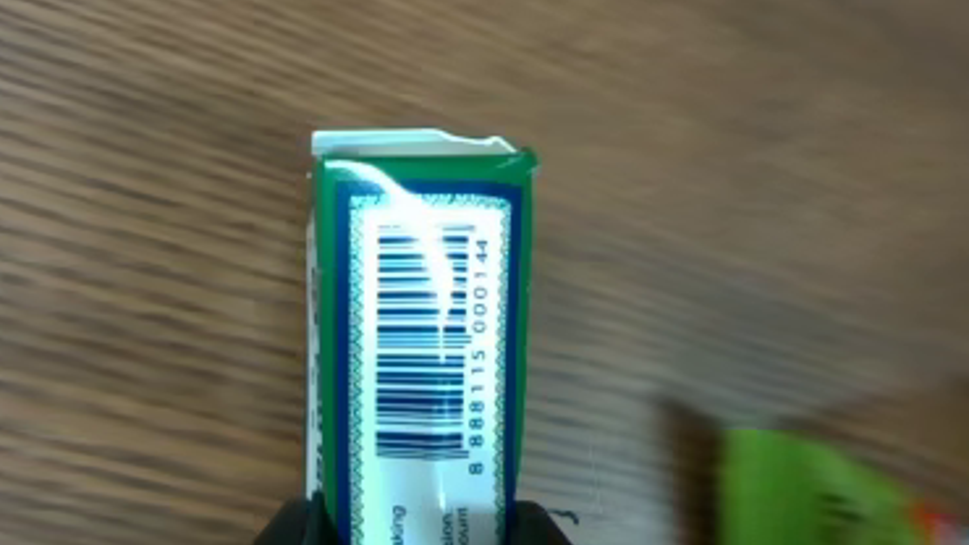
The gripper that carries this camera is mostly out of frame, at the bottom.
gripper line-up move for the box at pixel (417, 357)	0.001 metres to the right, 0.028 metres up
